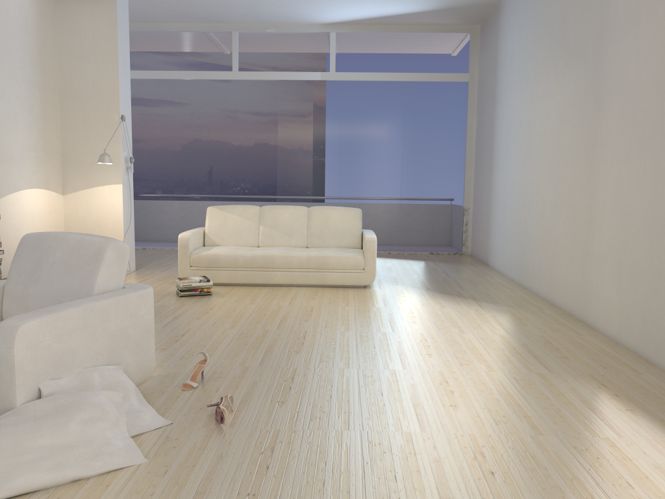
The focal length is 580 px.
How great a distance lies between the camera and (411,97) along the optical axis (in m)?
9.10

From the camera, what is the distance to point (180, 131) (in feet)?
45.2

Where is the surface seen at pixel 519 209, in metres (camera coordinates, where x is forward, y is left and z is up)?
(6.68, -2.17, 0.46)

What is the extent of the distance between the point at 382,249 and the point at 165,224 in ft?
13.4

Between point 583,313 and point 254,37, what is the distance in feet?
23.0

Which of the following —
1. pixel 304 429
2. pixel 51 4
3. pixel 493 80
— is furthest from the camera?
pixel 493 80

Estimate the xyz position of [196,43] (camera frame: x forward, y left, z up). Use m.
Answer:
(9.95, 2.35, 3.56)

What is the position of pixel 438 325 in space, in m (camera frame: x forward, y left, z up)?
(4.68, -0.86, -0.61)

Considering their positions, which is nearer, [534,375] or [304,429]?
[304,429]

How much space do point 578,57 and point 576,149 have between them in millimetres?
796

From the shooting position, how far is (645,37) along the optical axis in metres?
3.90

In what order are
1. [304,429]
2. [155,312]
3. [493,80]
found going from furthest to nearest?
[493,80], [155,312], [304,429]

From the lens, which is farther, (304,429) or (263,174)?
(263,174)

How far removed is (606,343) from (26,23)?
6.25 meters

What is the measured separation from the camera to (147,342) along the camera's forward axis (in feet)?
9.90

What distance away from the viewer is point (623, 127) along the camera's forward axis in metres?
4.18

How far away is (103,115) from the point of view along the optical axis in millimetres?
6682

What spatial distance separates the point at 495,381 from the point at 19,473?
8.00 ft

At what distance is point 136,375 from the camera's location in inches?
116

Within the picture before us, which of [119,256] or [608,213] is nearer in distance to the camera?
[119,256]

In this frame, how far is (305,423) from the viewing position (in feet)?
8.96

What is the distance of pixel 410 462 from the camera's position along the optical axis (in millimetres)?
2370

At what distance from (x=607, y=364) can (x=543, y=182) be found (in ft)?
8.64
